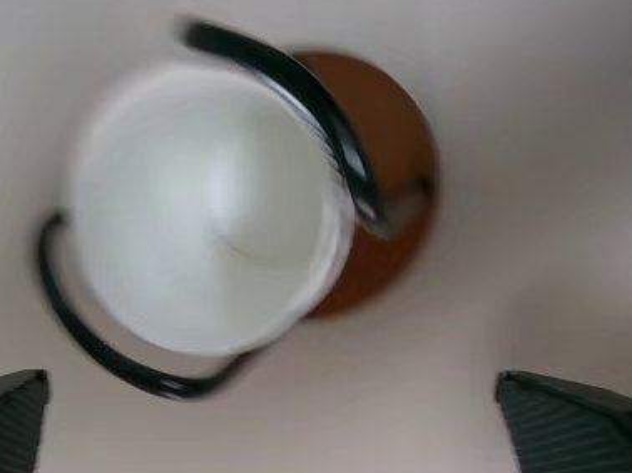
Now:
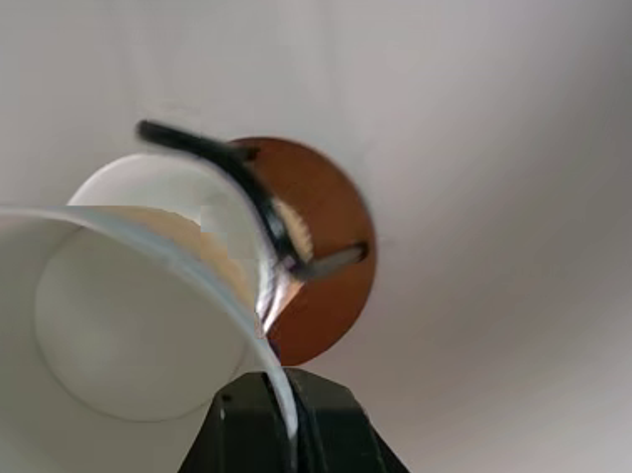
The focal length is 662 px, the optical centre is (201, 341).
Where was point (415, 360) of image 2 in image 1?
[471, 314]
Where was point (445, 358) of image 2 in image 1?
[505, 314]
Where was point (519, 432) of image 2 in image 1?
hidden
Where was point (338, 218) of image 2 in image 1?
[396, 150]
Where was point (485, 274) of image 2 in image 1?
[561, 222]
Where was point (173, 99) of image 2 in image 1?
[211, 3]
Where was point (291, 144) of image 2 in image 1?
[348, 61]
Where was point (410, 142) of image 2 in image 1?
[488, 64]
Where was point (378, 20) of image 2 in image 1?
out of view
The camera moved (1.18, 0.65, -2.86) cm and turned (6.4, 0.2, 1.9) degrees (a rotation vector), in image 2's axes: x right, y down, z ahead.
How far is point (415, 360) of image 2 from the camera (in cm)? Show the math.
Match in image 1: (471, 314)
Lens distortion: small
With the camera's turn undone = (471, 314) rotated by (-6.4, -0.2, -1.9) degrees = (469, 379)
Disparity in x = 469 - 415 = 54 px
Pixels from centre = 469 - 201 = 268 px
Depth = (focal length * move right - pixels from centre * move ahead) / disparity = (662 * 1.18 - 268 * (-2.86)) / 54 = (781.16 - (-766.48)) / 54 = 1547.64 / 54 = 28.7 cm
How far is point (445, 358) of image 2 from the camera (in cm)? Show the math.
Match in image 1: (505, 314)
Lens distortion: small
With the camera's turn undone = (505, 314) rotated by (-6.4, -0.2, -1.9) degrees = (503, 378)
Disparity in x = 503 - 445 = 58 px
Pixels from centre = 503 - 201 = 302 px
Depth = (focal length * move right - pixels from centre * move ahead) / disparity = (662 * 1.18 - 302 * (-2.86)) / 58 = (781.16 - (-863.72)) / 58 = 1644.88 / 58 = 28.4 cm
